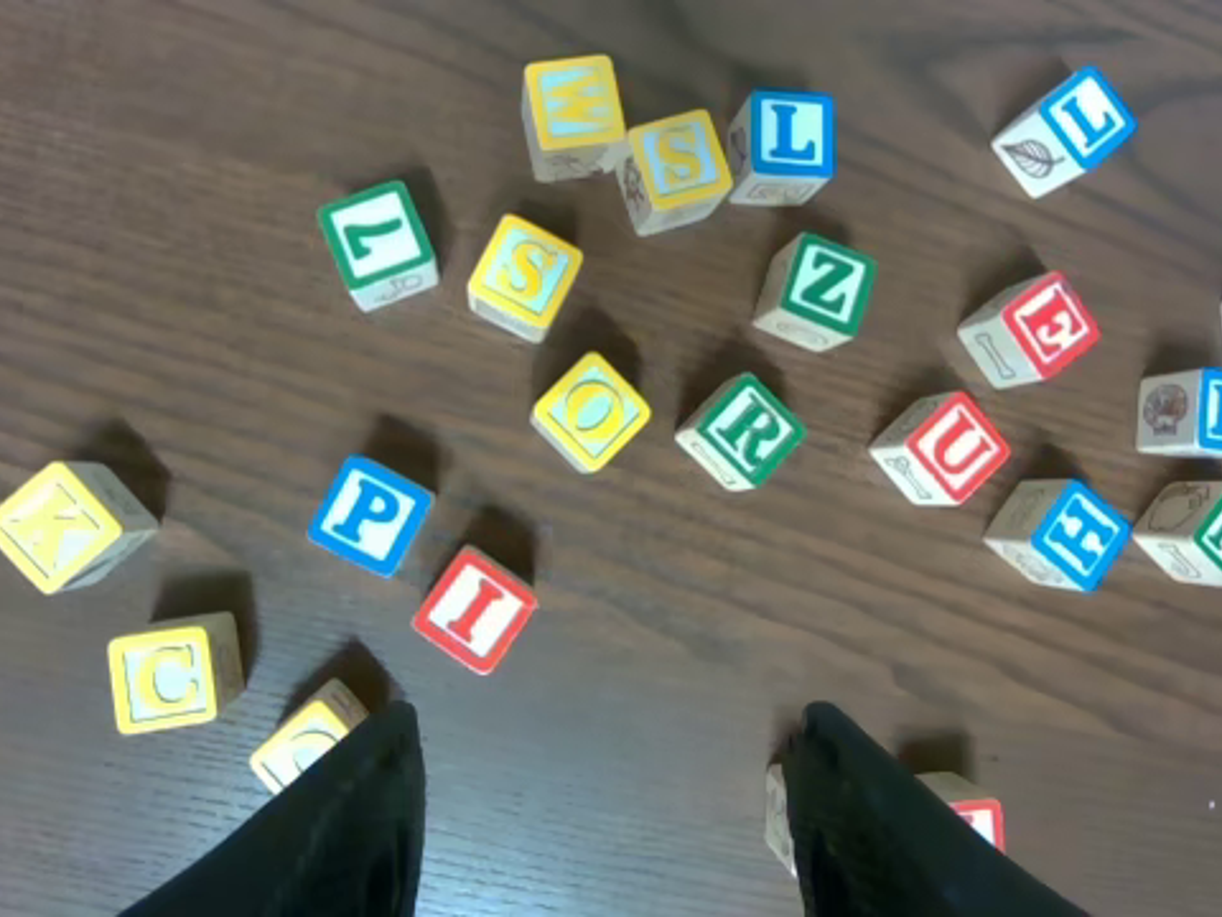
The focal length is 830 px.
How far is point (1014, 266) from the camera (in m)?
0.33
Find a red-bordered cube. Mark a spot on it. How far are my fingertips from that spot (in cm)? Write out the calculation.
Where the fingertips would meet: at (591, 752), depth ≈ 9.5 cm
Red-bordered cube: at (477, 610), depth ≈ 26.6 cm
Forward = object depth - fingertip depth = 26.6 - 9.5 = 17.1 cm
Right of the fingertips ≈ -3.8 cm
Down from the fingertips ≈ 1.5 cm
Total distance = √(forward² + right² + down²) = √(17.1² + (-3.8)² + 1.5²) = 17.6 cm
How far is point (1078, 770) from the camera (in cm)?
32.3
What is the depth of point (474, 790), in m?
0.29
